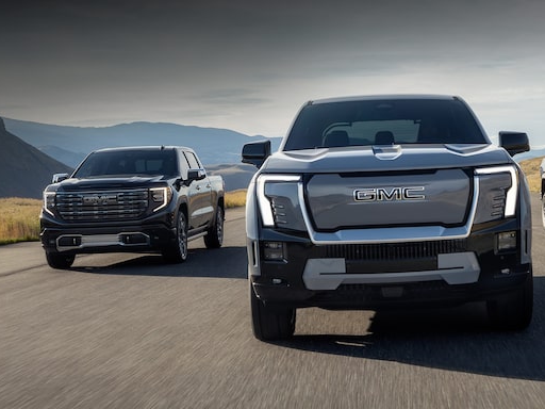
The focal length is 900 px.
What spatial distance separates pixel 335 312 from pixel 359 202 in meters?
2.24

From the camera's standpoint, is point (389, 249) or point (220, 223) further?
point (220, 223)

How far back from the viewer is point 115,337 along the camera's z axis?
7.09m

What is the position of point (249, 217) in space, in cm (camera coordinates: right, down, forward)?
(-16, 9, 635)

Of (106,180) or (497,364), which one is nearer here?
(497,364)

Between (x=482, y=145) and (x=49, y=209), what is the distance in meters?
7.71

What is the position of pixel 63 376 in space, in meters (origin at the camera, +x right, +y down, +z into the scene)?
(-1.33, 1.09, 5.67)

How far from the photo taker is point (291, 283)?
6.14 metres

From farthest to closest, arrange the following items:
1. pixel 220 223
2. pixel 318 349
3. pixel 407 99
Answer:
pixel 220 223, pixel 407 99, pixel 318 349

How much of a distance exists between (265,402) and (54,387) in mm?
1374

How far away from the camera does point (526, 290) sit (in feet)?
21.4

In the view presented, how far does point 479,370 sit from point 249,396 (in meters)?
1.51

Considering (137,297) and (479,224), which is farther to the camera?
(137,297)

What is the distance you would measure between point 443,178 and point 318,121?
213 centimetres

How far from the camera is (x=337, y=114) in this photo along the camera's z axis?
814 cm

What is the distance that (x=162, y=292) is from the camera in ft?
32.5

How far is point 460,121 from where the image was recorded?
25.9 feet

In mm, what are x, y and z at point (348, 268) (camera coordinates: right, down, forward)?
(510, 432, 6031)

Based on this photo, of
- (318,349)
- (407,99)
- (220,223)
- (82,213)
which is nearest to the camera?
(318,349)

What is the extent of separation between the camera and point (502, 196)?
6.25 metres

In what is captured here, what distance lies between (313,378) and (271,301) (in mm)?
1005

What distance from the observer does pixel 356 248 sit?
6.04 meters

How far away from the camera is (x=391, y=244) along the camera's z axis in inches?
237
